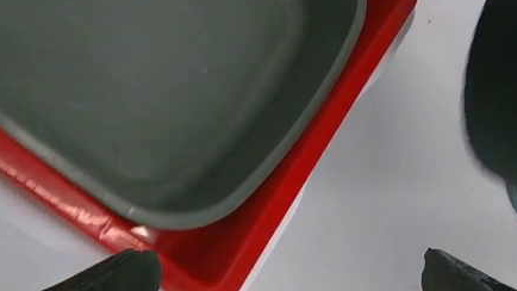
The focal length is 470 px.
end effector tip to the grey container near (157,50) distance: 24.2 centimetres
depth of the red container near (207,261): 25.0 centimetres
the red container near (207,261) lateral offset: Left by 4.1 centimetres
